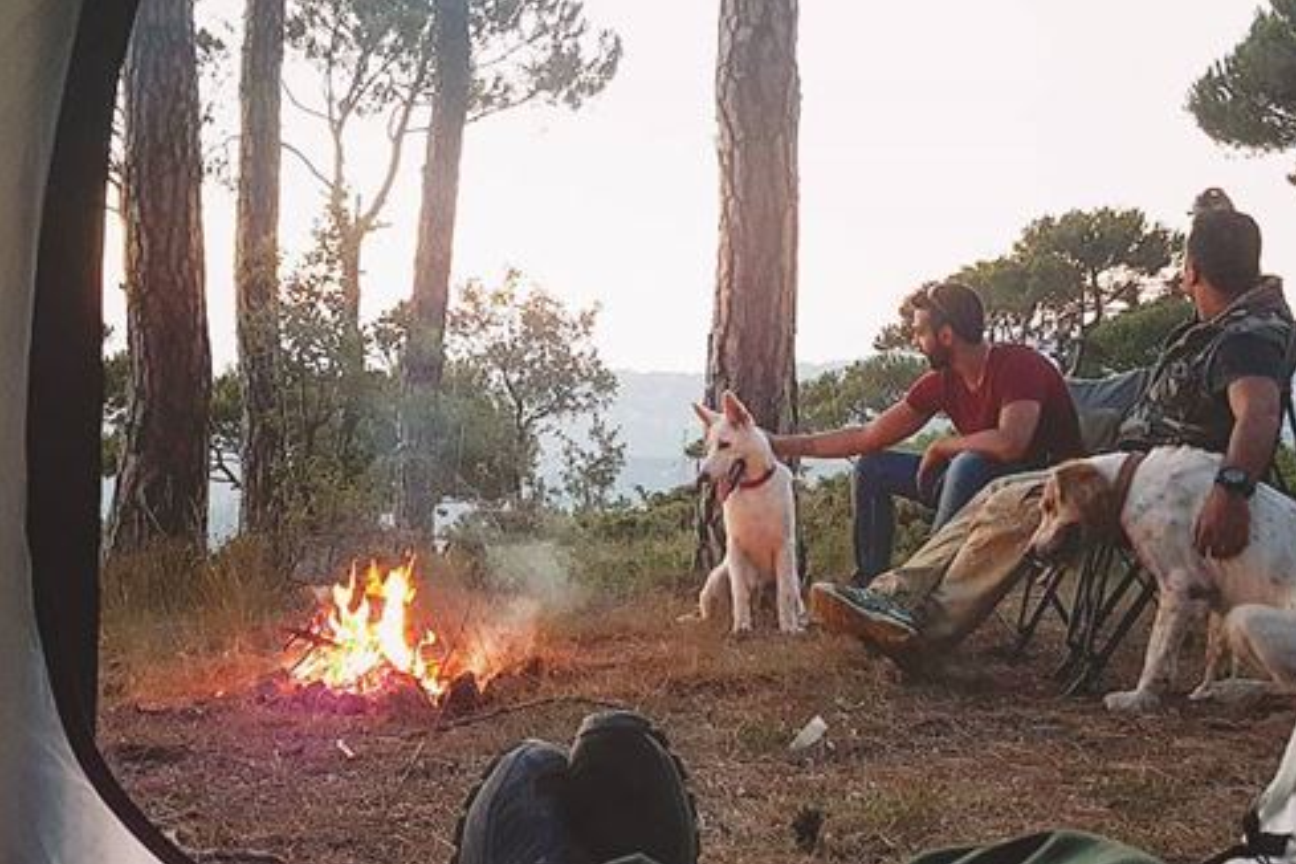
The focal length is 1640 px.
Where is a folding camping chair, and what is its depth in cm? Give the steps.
Position in the image: (1111, 565)
Opposite edges: (1053, 682), (1294, 327)
Size in pixels = √((1294 − 1053)² + (682 − 327)²) = 429 px
Physical size ≈ 90.0 cm
Distance = focal length × physical size / size in pixels = 1640 × 90.0 / 429 = 344.1 cm
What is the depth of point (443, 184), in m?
4.188
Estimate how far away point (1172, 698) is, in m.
3.334
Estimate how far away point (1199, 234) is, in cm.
343.5
